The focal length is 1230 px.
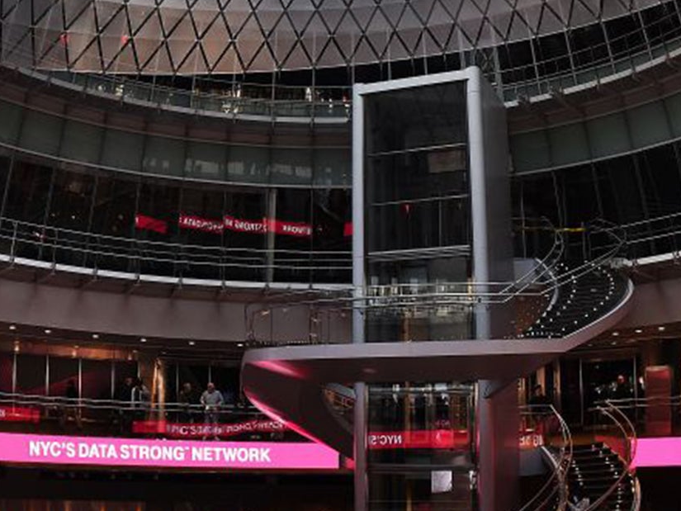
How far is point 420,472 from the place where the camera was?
36562mm

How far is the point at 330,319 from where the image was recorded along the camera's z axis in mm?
34302

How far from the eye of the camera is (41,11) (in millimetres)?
43477

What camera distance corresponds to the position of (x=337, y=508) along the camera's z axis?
51733 millimetres

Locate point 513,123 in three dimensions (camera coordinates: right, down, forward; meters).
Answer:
(7.06, -5.40, 49.82)

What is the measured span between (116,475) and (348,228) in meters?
14.8

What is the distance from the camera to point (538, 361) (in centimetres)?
3156

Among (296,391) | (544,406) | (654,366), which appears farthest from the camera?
(654,366)

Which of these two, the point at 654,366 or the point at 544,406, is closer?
the point at 544,406

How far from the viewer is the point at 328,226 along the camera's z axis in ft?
174

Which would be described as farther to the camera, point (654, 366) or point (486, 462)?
point (654, 366)

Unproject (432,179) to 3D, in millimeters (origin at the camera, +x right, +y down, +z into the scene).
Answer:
(2942, -2442, 39240)

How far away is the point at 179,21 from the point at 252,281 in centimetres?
1108

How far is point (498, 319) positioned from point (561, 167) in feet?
57.5

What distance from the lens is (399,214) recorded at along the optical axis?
129 ft

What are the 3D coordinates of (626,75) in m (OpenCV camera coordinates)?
(10.82, -6.81, 45.80)

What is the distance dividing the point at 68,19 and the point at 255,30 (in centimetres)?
708

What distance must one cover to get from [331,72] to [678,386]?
1981 centimetres

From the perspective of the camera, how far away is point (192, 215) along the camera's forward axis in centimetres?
5207

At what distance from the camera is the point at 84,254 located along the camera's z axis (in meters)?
49.4

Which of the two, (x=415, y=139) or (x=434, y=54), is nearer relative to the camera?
(x=415, y=139)

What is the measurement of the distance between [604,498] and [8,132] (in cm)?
2708

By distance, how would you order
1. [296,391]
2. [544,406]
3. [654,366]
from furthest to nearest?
[654,366], [544,406], [296,391]
